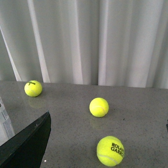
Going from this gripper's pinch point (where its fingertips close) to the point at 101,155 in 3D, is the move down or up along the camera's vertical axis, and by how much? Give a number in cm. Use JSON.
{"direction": "down", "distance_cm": 14.3}

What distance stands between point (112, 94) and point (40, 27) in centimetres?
40.9

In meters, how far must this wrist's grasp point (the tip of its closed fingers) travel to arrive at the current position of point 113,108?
0.448

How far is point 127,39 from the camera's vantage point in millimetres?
580

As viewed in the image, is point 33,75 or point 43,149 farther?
point 33,75

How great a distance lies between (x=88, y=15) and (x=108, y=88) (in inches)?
12.81

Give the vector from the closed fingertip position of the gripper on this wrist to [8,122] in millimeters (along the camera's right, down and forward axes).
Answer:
(-182, 63, 220)

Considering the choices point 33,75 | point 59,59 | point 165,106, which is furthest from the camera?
point 33,75

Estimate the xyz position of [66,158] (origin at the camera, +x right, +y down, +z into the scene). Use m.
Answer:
(-0.047, 0.195, 0.365)

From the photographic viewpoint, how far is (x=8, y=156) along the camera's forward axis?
6.3cm

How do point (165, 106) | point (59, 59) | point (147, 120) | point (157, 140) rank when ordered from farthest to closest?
point (59, 59) → point (165, 106) → point (147, 120) → point (157, 140)

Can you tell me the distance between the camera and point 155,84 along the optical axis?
26.68 inches

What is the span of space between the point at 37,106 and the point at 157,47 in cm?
55.2

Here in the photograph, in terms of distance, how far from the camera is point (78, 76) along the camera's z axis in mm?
694

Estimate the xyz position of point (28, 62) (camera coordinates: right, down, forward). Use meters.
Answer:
(-0.274, -0.109, 0.716)

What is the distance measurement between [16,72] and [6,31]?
0.200 m

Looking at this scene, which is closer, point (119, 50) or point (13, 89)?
point (119, 50)

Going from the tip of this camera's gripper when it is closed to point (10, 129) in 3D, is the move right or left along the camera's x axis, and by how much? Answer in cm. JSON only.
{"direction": "left", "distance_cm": 18.2}

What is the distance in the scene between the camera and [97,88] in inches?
26.18

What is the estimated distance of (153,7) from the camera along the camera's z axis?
482 mm

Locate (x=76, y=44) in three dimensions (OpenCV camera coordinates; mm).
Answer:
(-33, -170, 604)

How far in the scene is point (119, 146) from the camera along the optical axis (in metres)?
0.321

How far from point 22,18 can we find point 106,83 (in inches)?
18.07

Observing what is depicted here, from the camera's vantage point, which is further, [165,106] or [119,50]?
[119,50]

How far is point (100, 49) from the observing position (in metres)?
0.602

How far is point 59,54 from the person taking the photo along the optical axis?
2.197 ft

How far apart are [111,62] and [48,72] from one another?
30.9 centimetres
